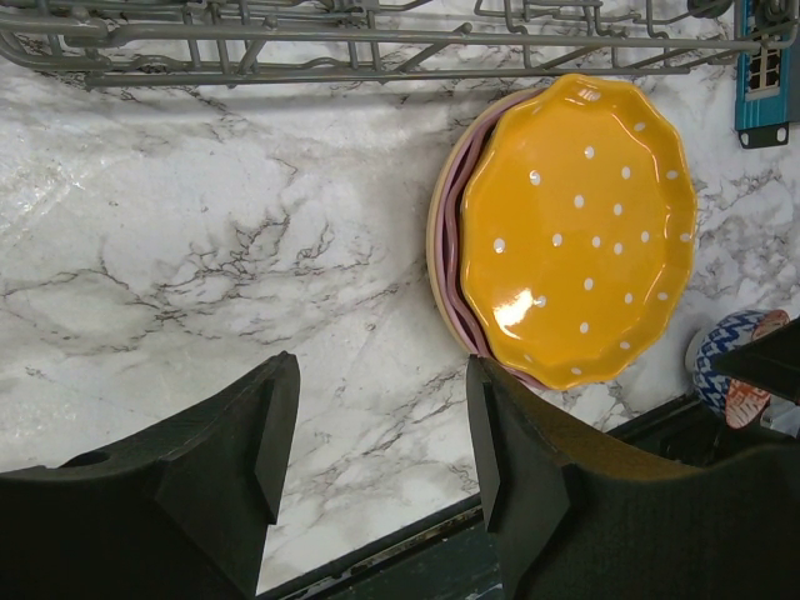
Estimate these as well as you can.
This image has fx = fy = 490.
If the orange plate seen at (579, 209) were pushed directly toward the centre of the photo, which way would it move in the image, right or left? Left
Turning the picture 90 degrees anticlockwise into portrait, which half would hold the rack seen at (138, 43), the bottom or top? Bottom
